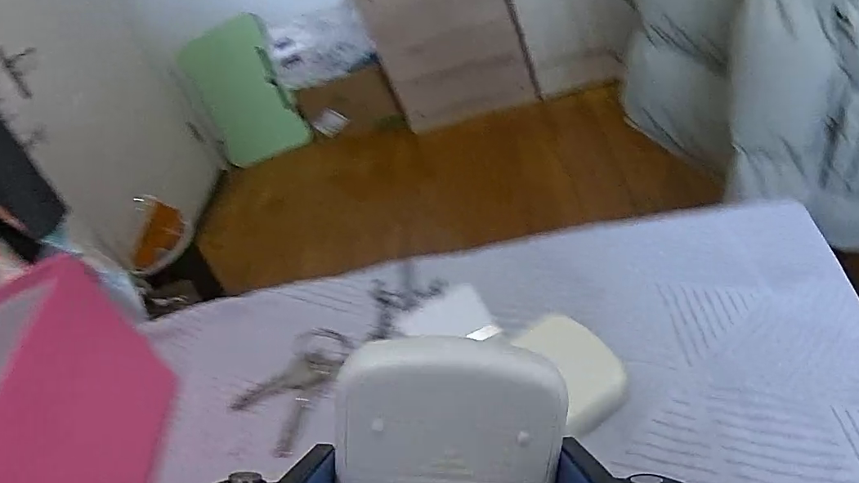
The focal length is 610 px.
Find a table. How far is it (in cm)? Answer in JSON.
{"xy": [762, 341], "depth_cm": 23.6}
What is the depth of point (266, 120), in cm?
231.6
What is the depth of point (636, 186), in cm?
149.5
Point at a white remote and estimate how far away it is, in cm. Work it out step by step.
Pixel: (451, 455)
Endpoints: (337, 481), (553, 481)
Apparent size = 553 - 337 = 216 px
Physical size ≈ 4.4 cm
Distance from the camera = focal length × physical size / apparent size = 610 × 4.4 / 216 = 12.4 cm
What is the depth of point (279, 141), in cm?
238.3
